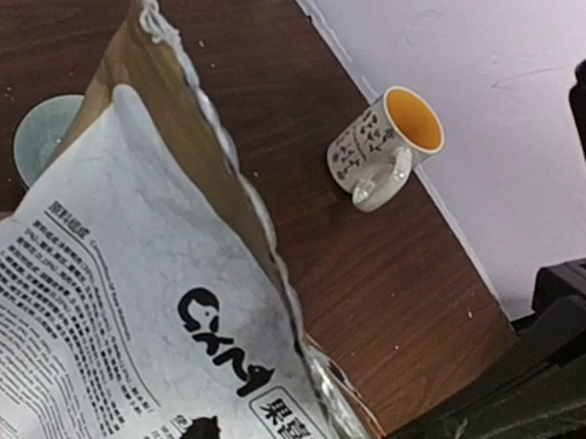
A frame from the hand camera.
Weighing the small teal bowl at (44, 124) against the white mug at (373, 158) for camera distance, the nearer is the small teal bowl.
